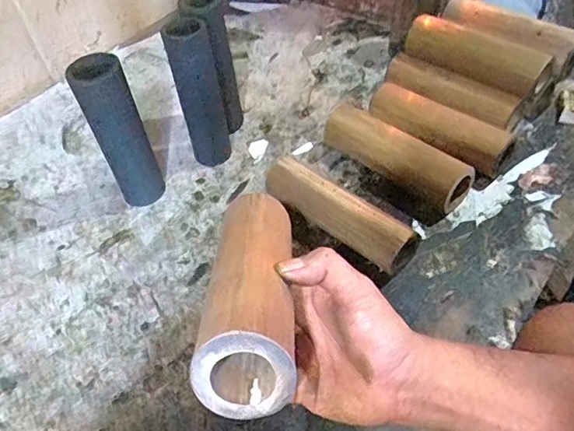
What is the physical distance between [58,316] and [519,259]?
475 millimetres

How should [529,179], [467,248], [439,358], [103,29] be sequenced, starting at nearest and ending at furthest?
1. [439,358]
2. [467,248]
3. [529,179]
4. [103,29]

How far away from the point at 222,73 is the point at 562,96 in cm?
43.3

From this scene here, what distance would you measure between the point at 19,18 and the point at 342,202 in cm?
54.3

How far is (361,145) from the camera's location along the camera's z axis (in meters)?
0.583

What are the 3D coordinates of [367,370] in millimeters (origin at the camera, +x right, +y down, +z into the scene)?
(51, 98, 317)

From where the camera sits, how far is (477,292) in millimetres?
493

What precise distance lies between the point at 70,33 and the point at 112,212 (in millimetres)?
348

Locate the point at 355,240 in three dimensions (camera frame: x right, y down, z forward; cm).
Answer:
(6.8, 2.5, 50.7)

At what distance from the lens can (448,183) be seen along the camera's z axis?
0.542 meters

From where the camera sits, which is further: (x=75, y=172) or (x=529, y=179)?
(x=75, y=172)

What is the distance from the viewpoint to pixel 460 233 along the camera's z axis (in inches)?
21.39

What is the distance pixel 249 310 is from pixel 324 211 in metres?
0.270

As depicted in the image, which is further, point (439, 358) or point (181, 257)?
point (181, 257)

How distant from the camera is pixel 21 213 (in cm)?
61.8

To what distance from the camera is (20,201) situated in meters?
0.630

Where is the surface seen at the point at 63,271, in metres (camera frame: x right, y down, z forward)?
(-0.247, 0.061, 0.556)

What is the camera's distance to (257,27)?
2.752 feet

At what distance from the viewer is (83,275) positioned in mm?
551

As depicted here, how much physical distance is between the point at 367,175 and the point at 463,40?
0.680ft

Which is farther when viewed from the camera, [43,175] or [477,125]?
[43,175]

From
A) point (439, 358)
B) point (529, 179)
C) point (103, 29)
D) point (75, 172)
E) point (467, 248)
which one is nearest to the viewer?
point (439, 358)

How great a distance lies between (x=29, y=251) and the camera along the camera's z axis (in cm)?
57.6
